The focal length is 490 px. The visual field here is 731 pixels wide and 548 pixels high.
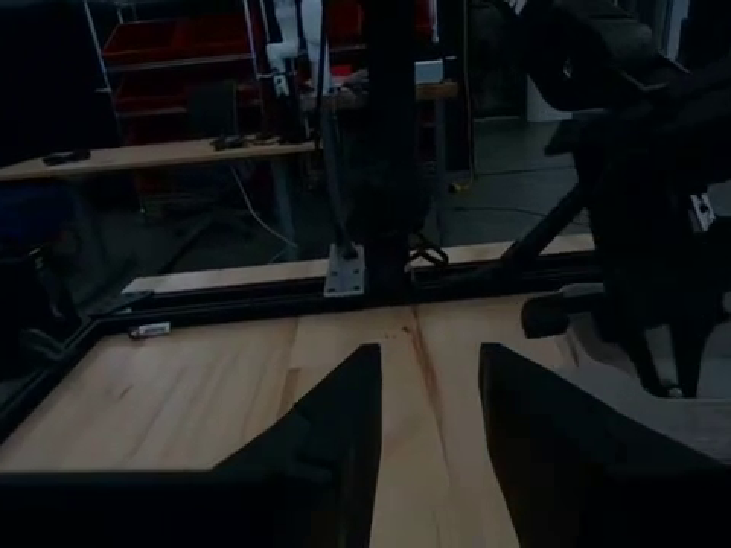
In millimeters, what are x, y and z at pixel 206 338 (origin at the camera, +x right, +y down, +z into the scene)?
(-187, 76, 589)

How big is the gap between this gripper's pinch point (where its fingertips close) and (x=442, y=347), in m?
0.417

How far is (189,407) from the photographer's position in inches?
18.45

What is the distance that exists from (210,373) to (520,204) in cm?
330.8

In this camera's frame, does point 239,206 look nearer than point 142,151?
No

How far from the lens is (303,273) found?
2.366 feet

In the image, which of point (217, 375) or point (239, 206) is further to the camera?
point (239, 206)

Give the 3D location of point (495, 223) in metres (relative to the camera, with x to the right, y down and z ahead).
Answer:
(0.859, -0.336, 3.221)

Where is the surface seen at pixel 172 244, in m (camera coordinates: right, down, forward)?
(-1.342, -0.207, 3.496)

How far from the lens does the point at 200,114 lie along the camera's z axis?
11.180 ft

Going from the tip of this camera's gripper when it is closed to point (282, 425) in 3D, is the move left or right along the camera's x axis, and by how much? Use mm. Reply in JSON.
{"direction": "left", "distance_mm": 26}

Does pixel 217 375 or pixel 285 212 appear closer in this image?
pixel 217 375

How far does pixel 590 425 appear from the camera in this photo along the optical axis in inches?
2.61

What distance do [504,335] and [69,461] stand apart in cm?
42.2

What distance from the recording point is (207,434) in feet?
1.412

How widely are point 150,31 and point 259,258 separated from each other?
1939 mm

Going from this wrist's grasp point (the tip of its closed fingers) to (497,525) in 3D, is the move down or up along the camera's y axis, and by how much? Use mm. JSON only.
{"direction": "down", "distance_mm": 144}

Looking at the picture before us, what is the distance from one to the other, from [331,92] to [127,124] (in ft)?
6.591

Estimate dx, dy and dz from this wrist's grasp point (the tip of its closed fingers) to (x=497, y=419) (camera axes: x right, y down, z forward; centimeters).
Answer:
(1.0, 0.7, -1.9)

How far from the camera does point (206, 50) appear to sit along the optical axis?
3586mm

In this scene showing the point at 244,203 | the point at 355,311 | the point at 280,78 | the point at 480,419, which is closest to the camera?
the point at 480,419

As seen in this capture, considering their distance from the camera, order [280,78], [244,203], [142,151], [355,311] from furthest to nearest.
[244,203] > [142,151] > [280,78] > [355,311]

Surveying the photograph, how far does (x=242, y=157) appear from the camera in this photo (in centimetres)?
255.0

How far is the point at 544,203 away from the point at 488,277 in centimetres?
313.7

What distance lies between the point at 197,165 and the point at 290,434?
269.3cm

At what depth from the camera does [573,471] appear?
0.063 m

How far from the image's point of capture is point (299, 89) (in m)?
2.523
